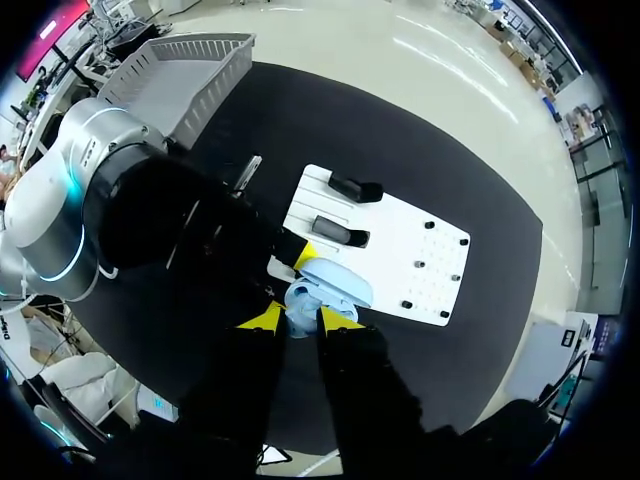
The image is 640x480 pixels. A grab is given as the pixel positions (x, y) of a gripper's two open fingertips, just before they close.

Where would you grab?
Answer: [[331, 249], [342, 218]]

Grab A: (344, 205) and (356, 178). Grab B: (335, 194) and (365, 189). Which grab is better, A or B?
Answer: A

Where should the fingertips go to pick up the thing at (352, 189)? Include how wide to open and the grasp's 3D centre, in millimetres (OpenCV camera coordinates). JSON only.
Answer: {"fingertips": [[347, 209], [354, 177]], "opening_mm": 46, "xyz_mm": [56, -53, 270]}

